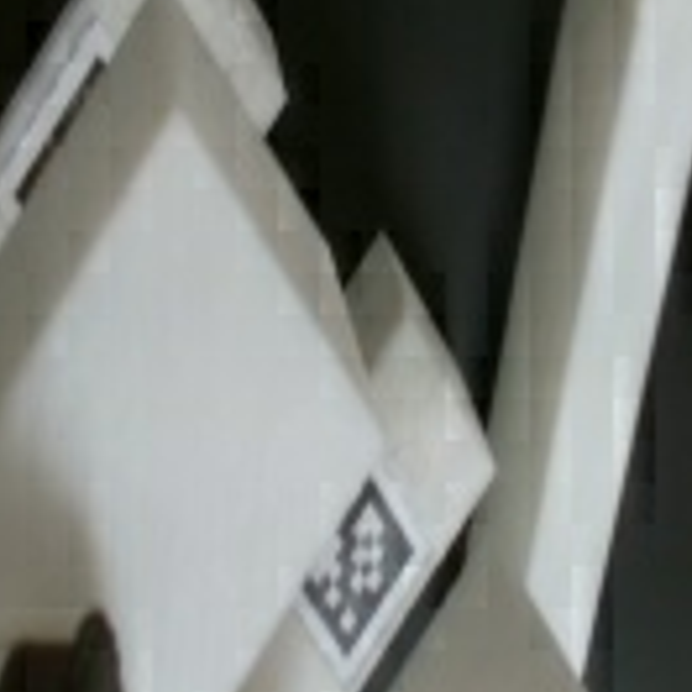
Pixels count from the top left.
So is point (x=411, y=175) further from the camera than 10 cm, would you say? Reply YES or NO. YES
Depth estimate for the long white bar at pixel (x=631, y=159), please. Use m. 0.169 m
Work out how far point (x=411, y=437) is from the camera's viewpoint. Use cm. 17.7 cm
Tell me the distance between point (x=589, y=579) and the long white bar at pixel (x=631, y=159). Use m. 0.059 m
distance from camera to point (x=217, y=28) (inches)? 6.0 in
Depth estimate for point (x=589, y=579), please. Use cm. 19.4 cm
